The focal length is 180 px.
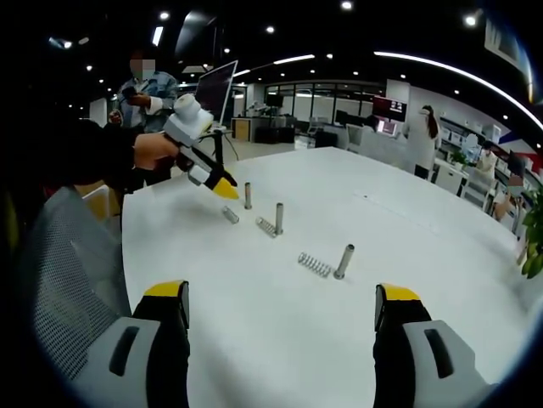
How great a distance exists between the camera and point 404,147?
40.10 inches

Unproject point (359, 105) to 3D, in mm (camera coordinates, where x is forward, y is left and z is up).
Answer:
(4763, -2607, 3308)

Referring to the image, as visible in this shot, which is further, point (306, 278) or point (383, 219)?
point (383, 219)

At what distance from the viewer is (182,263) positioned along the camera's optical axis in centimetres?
24.1

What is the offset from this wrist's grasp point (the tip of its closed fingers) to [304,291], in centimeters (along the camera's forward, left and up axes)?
(9.2, -2.9, -4.9)

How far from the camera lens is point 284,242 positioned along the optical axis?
0.30 metres

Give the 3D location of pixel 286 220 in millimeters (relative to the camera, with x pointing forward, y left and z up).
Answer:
(362, -14, -26)

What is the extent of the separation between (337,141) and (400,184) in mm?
3997

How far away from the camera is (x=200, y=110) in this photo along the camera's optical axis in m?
0.24

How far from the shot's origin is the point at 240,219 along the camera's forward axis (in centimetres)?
35.4

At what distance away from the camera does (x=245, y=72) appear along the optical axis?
15.329ft

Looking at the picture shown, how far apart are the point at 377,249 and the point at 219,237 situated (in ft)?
0.95

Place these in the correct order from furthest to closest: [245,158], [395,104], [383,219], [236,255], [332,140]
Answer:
[332,140]
[245,158]
[395,104]
[383,219]
[236,255]

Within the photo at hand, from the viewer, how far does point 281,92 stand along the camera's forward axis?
17.961 feet

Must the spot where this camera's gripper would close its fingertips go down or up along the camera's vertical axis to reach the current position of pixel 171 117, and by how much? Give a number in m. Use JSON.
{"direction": "up", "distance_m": 0.205}

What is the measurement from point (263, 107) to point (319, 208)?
5174mm

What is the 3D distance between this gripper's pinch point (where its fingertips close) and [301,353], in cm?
9.6

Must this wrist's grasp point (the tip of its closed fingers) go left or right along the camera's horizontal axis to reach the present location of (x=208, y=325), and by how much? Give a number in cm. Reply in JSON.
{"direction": "left", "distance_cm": 8.6}

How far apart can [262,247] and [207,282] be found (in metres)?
0.11

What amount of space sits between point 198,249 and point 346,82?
6465 millimetres

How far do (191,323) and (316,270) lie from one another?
186 millimetres

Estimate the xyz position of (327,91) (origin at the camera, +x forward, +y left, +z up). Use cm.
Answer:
(501.3, -161.7, 392.0)

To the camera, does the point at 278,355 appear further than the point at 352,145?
No

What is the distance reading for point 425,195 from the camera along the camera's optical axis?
549mm

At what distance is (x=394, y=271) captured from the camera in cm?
24.2

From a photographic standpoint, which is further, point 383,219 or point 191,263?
point 383,219

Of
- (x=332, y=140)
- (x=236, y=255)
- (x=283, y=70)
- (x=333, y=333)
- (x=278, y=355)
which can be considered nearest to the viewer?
(x=278, y=355)
